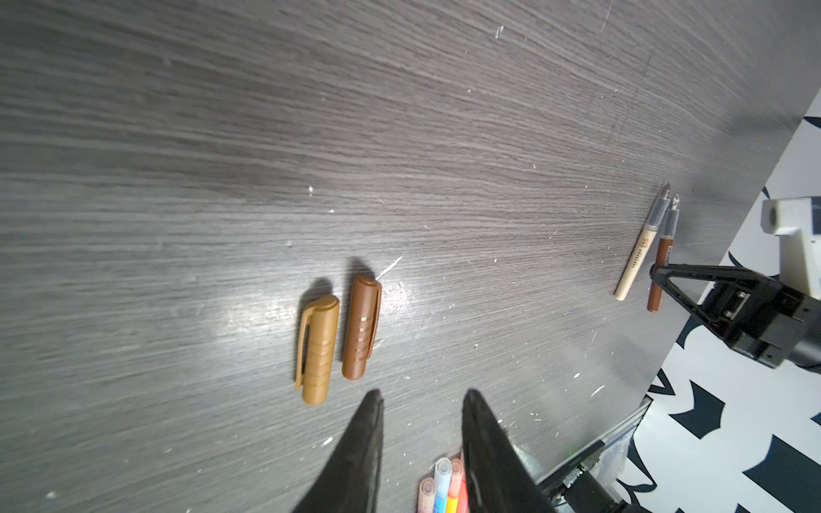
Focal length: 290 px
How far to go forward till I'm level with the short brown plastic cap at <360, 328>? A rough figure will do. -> 5 centimeters
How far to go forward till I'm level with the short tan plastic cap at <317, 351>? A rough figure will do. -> 4 centimeters
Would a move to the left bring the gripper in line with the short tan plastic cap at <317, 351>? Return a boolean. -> True
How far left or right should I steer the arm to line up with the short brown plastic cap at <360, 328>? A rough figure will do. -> Left: 3 centimeters
